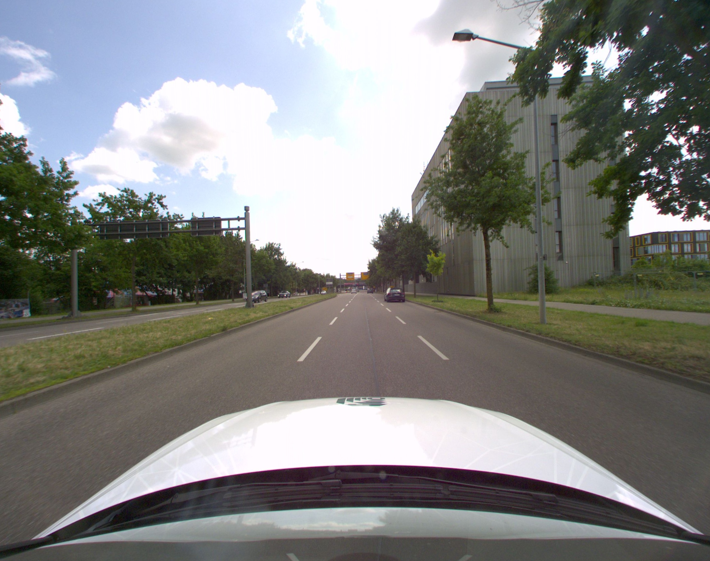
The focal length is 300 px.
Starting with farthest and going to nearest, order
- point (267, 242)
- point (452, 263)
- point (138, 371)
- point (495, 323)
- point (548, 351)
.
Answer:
point (267, 242) > point (452, 263) > point (495, 323) > point (548, 351) > point (138, 371)

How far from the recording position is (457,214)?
50.0ft

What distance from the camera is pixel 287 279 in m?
76.8

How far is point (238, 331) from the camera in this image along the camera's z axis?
10.3m

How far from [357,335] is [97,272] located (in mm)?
41851

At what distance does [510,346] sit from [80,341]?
11.2 meters

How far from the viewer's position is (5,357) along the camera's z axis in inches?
224

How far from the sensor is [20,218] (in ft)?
51.9

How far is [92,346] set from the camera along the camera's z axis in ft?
22.3

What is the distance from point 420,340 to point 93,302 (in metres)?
42.1

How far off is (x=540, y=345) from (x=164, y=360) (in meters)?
8.57

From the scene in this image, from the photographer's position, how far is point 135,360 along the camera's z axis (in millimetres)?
5729

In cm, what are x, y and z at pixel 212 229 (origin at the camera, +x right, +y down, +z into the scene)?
(-993, -352, 2082)

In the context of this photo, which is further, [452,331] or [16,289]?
[16,289]

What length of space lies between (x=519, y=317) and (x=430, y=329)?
417cm

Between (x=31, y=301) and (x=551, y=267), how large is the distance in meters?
53.1

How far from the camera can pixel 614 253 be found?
33.5 m

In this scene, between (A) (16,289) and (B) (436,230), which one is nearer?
(A) (16,289)

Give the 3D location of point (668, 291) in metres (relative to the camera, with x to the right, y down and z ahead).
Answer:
(26.78, 0.92, 25.14)

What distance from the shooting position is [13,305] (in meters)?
26.2

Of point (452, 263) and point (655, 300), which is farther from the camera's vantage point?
point (452, 263)

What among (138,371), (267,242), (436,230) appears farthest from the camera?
(267,242)

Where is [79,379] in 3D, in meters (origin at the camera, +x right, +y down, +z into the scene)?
(-4.20, 1.49, 4.53)
